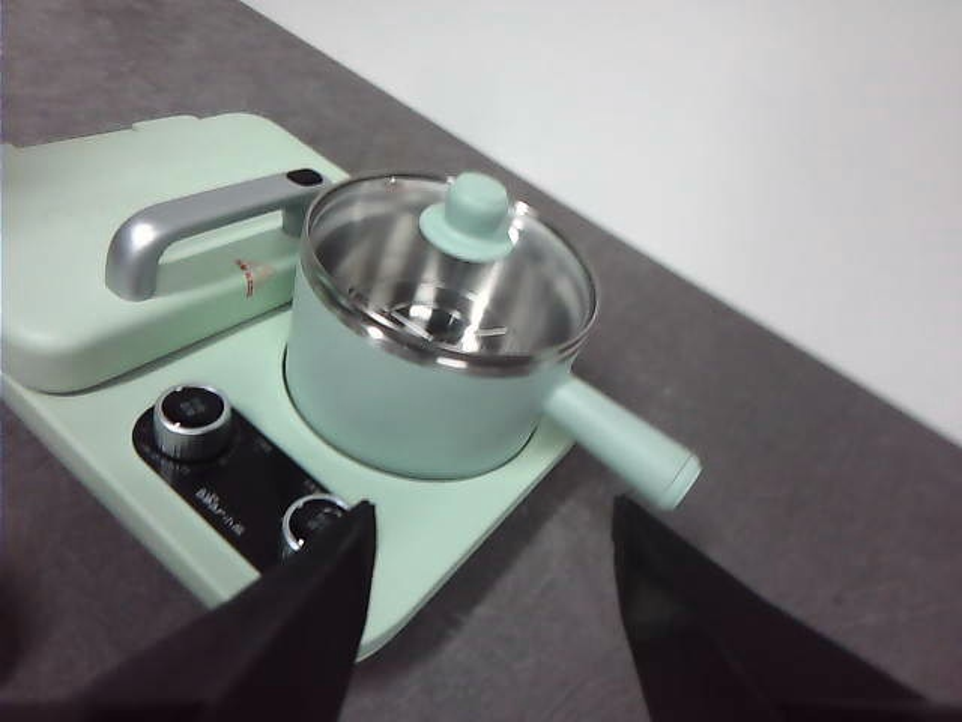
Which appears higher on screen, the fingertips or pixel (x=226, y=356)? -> pixel (x=226, y=356)
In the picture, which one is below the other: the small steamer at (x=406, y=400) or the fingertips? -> the fingertips
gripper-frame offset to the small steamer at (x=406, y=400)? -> left: 4.1 cm, then down: 6.1 cm, then forward: 18.4 cm
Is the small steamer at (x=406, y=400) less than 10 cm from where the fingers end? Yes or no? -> no
